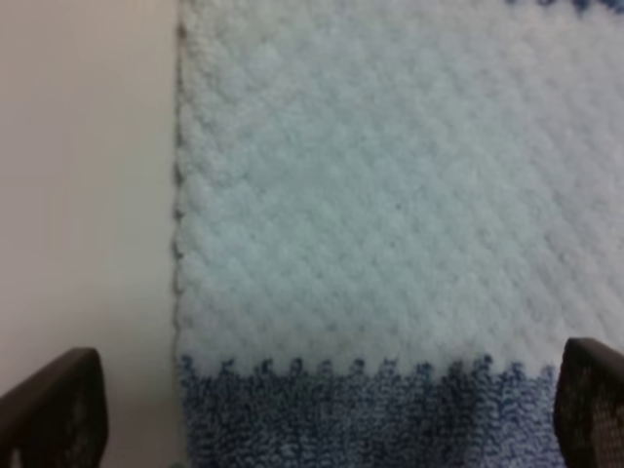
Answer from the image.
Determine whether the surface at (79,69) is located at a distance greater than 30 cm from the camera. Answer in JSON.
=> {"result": false}
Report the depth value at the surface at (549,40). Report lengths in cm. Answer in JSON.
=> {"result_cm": 14.3}
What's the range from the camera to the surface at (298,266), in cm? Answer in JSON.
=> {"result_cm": 14.9}
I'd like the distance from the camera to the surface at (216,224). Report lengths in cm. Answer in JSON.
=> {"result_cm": 14.5}
